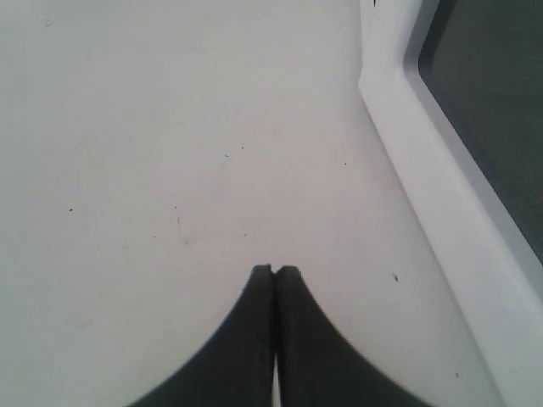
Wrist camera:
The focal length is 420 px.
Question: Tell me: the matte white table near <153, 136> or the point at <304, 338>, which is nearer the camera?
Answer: The point at <304, 338>

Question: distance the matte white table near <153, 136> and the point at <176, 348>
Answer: 166mm

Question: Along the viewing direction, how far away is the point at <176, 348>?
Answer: 223mm

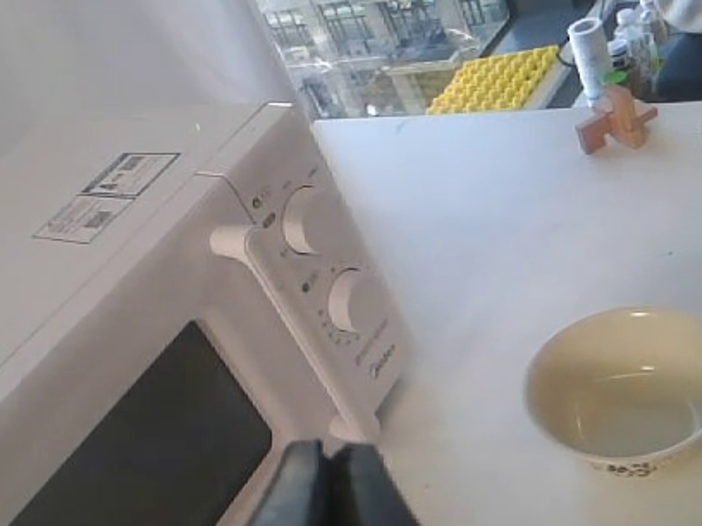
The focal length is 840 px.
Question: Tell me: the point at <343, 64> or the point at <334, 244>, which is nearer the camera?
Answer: The point at <334, 244>

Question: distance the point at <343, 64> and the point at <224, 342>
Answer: 3076mm

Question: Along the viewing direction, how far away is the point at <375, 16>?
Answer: 3460mm

